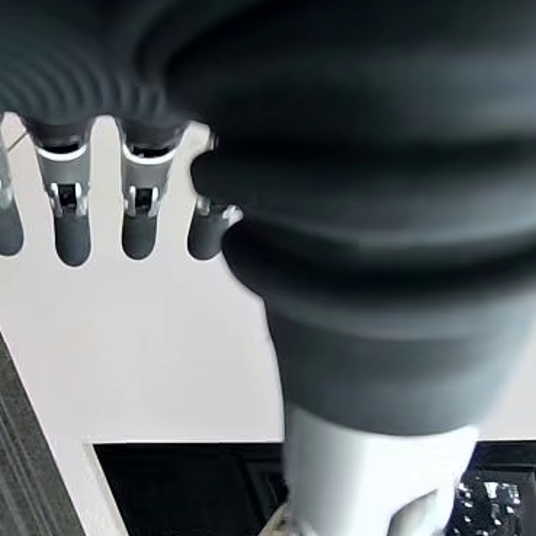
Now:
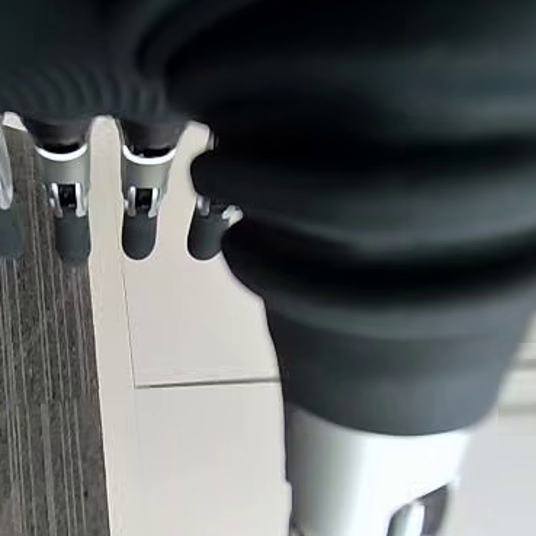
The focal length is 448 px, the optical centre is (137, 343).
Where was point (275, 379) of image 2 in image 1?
hidden
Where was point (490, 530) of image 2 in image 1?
hidden
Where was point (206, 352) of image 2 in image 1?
hidden
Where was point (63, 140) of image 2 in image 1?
on the gripper
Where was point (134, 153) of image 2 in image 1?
on the gripper
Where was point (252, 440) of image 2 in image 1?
hidden
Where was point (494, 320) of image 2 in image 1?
on the gripper
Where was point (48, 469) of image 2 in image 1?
out of view
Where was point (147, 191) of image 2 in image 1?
on the gripper
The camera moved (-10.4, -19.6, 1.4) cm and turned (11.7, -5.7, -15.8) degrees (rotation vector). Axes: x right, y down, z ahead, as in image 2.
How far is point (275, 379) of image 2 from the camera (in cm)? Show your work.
Match in image 1: hidden, so can't triangulate
Depth by eye: about 48.9 cm
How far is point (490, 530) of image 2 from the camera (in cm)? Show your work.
Match in image 1: hidden, so can't triangulate
Depth by eye: about 34.3 cm
